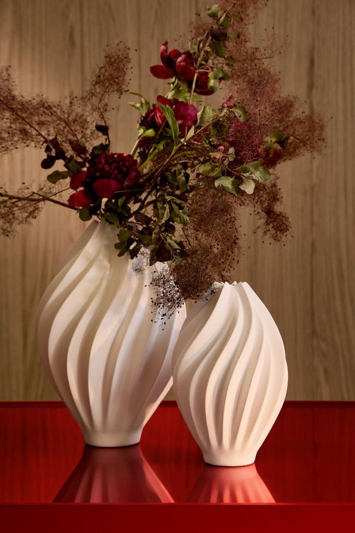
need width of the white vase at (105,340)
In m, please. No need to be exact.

Roughly 0.2 m.

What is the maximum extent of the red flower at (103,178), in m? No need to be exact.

Roughly 0.1 m.

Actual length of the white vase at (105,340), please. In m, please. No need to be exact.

Roughly 0.3 m.

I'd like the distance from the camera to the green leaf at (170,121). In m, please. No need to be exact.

Roughly 1.2 m.

